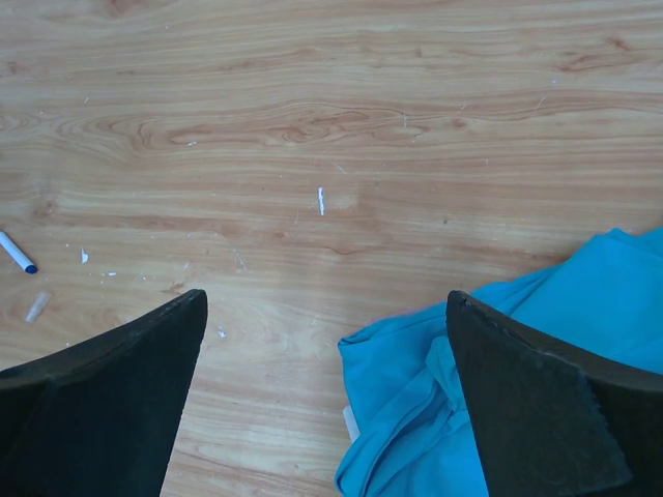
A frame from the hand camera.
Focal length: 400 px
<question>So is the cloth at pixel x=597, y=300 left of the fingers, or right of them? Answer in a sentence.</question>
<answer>To bring the tool in line with the cloth, nudge it right.</answer>
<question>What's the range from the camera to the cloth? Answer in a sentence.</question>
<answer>The camera sees the cloth at a depth of 9.9 inches.</answer>
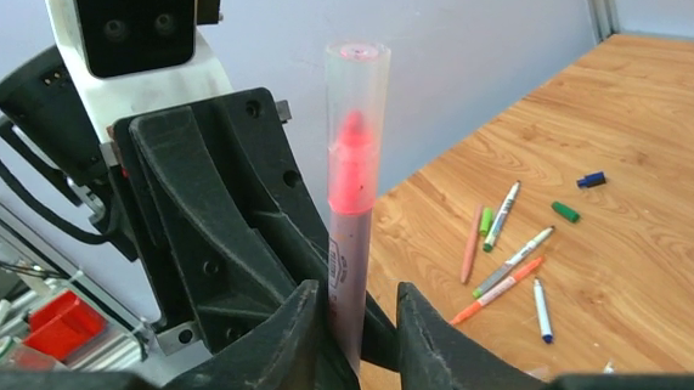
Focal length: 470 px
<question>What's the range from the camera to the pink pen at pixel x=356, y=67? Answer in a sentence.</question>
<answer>The camera sees the pink pen at a depth of 3.7 inches.</answer>
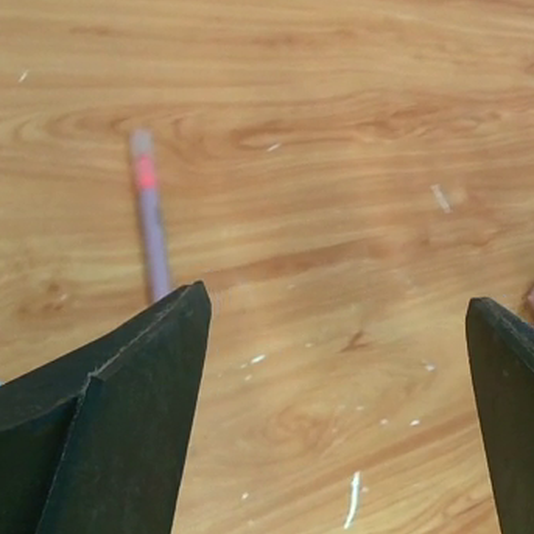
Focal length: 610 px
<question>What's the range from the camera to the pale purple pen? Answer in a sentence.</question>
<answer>The camera sees the pale purple pen at a depth of 14.7 inches.</answer>
